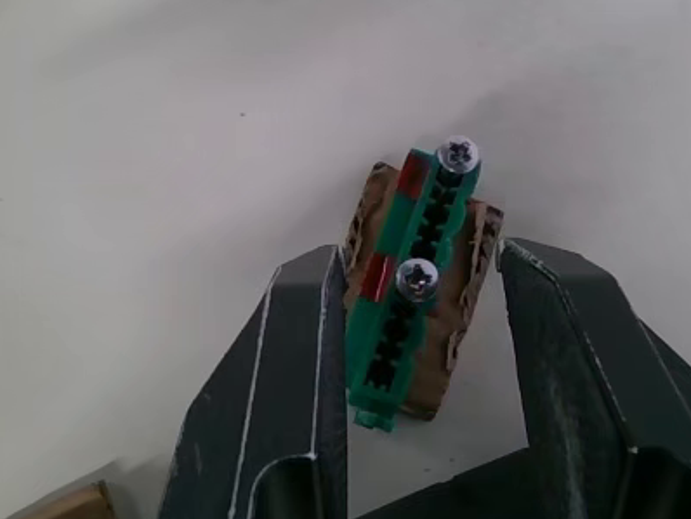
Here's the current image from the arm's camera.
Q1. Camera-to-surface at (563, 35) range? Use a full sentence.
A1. The scene depth at the surface at (563, 35) is 0.138 meters.

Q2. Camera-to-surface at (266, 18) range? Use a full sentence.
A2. The scene depth at the surface at (266, 18) is 0.137 meters.

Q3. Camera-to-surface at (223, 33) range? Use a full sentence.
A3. The scene depth at the surface at (223, 33) is 0.135 meters.

